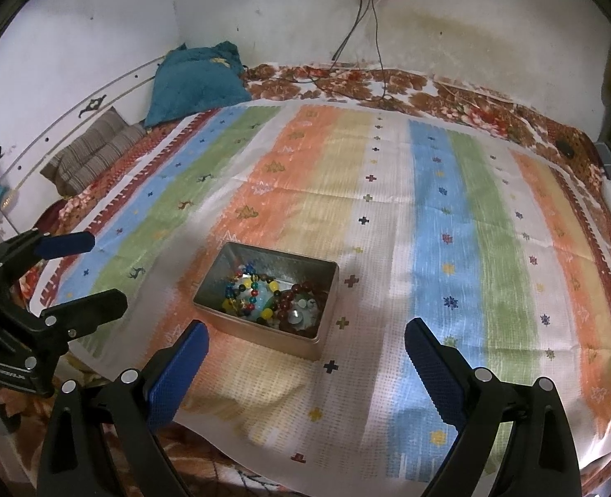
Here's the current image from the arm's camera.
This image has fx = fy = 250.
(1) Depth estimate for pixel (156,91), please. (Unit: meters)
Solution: Close to 0.728 meters.
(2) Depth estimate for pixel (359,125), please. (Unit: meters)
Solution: Close to 0.600 meters.
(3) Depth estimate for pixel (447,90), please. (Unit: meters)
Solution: Close to 0.703 meters.
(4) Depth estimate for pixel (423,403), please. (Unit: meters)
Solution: Close to 0.217 meters.
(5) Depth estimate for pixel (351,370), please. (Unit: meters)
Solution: Close to 0.248 meters.
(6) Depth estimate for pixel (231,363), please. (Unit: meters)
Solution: Close to 0.265 meters.
